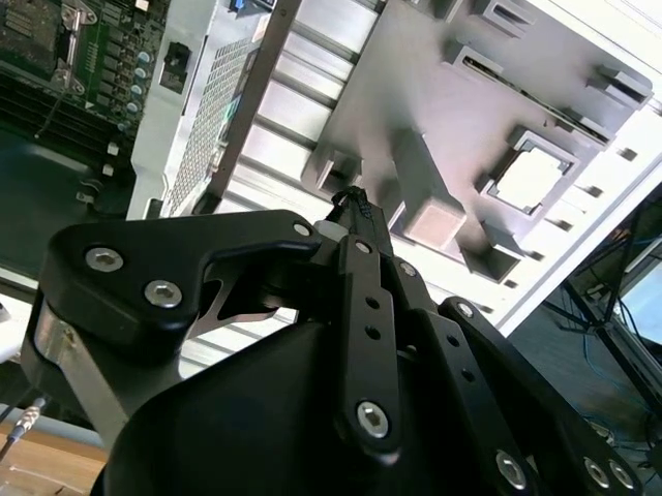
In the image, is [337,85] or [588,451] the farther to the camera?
[337,85]

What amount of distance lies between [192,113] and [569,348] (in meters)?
1.787

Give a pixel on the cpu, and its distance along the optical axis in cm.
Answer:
(528, 179), 34.6 cm

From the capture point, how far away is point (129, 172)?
354mm

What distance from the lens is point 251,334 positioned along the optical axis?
1.562 ft

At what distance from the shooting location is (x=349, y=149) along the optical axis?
1.164 ft

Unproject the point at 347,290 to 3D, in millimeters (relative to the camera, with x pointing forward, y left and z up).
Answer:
(96, -4, -11)

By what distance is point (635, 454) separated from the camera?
6.363 feet

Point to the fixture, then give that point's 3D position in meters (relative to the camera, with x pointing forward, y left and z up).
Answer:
[413,83], at (0.325, -0.066, 0.129)

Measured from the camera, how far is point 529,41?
0.999ft

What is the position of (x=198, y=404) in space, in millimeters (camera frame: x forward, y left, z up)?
(62, 20, -24)

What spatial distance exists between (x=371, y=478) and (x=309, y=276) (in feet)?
0.192

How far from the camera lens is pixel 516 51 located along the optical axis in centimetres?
30.8

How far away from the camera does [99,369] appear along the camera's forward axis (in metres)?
0.069

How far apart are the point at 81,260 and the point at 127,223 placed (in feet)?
0.051

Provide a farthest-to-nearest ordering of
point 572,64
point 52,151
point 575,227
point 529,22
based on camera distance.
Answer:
point 575,227, point 52,151, point 572,64, point 529,22

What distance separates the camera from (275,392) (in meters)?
0.070

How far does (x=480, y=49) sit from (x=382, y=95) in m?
0.080

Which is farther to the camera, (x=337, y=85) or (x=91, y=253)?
(x=337, y=85)
